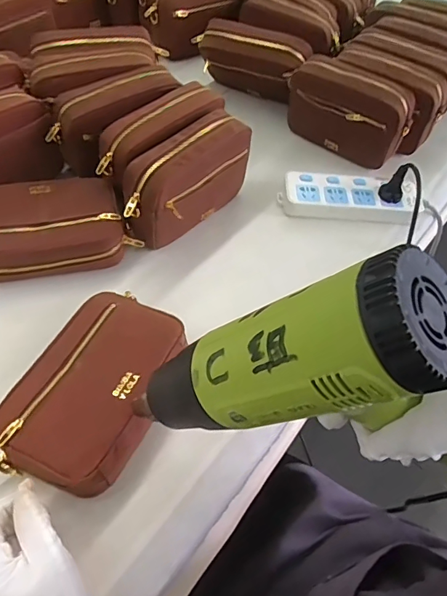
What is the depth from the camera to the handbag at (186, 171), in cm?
59.4
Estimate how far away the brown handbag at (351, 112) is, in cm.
71.3
